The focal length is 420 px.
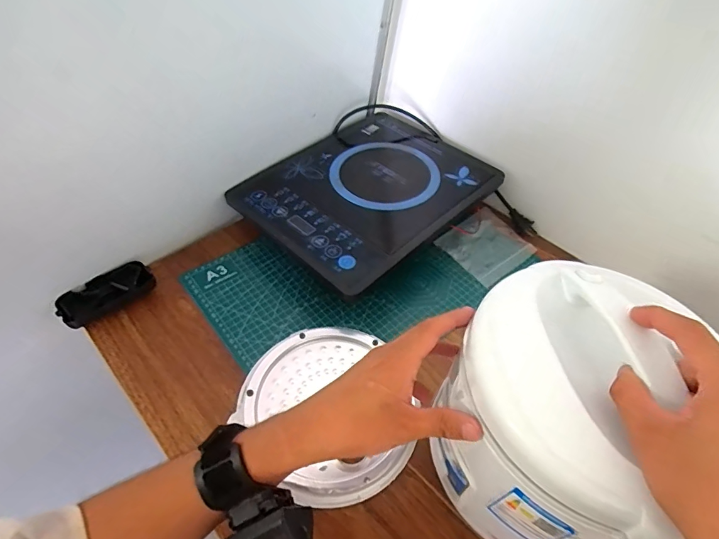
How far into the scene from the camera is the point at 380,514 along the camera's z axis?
41.3cm

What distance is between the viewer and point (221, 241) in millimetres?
663

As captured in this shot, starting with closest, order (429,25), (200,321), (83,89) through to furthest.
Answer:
(83,89) < (200,321) < (429,25)

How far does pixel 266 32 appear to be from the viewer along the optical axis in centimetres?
62.4

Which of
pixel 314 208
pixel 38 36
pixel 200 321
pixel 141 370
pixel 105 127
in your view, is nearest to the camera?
pixel 38 36

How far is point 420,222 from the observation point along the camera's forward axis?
0.593 metres

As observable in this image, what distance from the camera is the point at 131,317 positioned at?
0.554m

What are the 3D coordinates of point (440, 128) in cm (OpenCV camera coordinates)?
(14.7, -25.5, 75.1)

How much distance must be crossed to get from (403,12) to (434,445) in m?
0.659

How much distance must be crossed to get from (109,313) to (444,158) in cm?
54.2

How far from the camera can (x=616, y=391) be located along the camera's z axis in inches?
10.21

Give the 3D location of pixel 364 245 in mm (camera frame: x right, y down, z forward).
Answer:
(7, -32, 560)

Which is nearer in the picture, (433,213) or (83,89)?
(83,89)

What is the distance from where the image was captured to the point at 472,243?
664 mm

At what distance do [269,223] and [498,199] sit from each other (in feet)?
1.246

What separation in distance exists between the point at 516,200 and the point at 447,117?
19.1 centimetres

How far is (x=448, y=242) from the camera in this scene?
65.6cm

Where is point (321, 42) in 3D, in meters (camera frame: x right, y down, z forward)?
(-0.063, -0.383, 0.708)

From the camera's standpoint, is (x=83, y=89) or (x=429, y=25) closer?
(x=83, y=89)

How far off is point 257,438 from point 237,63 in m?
0.505

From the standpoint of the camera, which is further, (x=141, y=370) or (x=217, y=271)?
(x=217, y=271)

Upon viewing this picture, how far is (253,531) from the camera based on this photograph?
28.3 cm

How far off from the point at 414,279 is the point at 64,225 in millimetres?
439
